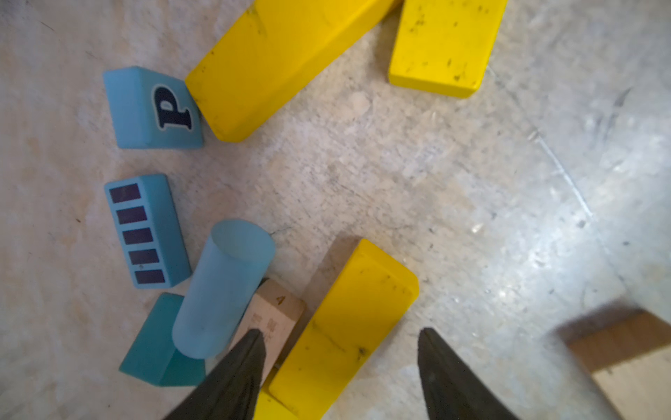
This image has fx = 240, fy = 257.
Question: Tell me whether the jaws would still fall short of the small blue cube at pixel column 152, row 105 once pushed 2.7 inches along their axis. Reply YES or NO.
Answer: NO

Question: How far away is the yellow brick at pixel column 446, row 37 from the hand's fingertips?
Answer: About 4.3 inches

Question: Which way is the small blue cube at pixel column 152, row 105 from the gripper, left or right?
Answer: Left

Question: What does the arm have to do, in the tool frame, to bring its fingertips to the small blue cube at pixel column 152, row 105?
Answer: 3.0 inches to the left / 3.1 inches up / 1.6 inches forward

